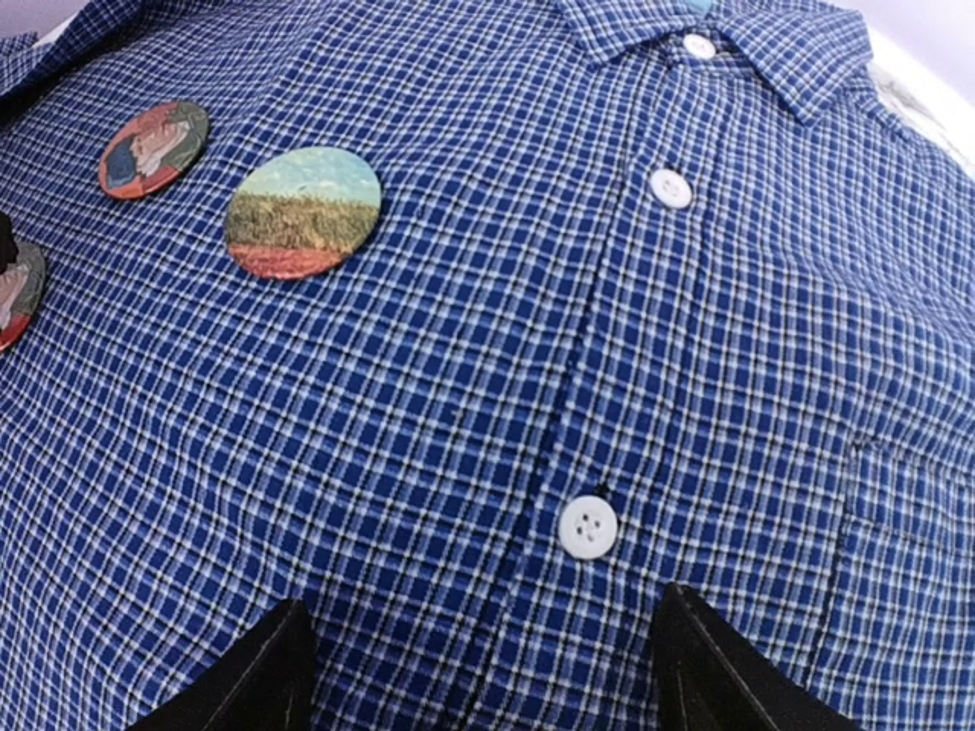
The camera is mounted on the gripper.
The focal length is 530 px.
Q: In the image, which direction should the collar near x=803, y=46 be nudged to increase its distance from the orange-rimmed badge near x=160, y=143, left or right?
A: right
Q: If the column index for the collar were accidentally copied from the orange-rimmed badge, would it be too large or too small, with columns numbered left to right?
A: too small
